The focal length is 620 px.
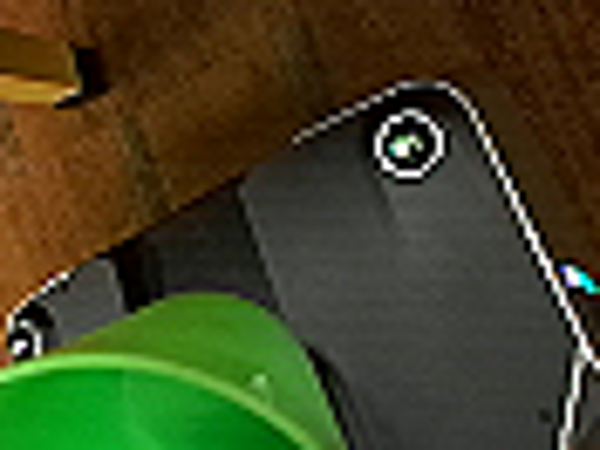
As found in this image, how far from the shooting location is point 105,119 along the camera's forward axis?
1.008 m

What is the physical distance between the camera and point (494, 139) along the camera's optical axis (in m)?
0.486

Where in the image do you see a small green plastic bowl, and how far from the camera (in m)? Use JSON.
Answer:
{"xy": [119, 446], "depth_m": 0.174}

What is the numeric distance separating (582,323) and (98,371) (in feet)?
1.266

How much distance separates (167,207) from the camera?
96.7cm

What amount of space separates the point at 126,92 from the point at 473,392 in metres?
0.737

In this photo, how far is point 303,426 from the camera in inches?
4.95

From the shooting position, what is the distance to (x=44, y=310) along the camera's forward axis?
0.743m

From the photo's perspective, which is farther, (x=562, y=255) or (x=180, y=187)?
(x=180, y=187)

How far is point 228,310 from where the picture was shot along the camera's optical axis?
185mm

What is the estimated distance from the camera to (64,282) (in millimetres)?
726

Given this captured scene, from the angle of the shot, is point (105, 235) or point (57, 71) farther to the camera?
point (105, 235)

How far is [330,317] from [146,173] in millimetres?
543

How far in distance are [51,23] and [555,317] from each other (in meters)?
0.953

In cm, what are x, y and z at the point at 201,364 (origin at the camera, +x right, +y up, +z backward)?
(-2.1, -3.0, -13.0)

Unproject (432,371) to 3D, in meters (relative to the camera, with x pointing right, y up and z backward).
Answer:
(0.104, -0.117, -0.498)

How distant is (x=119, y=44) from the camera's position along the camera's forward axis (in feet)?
3.219
